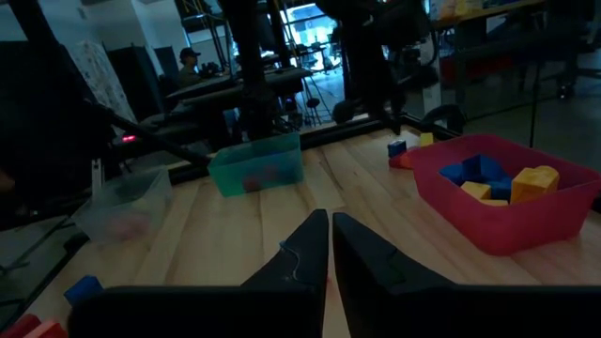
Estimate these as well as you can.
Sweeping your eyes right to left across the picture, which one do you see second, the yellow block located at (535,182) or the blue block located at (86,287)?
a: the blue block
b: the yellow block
a
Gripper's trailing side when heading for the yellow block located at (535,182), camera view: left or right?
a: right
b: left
b
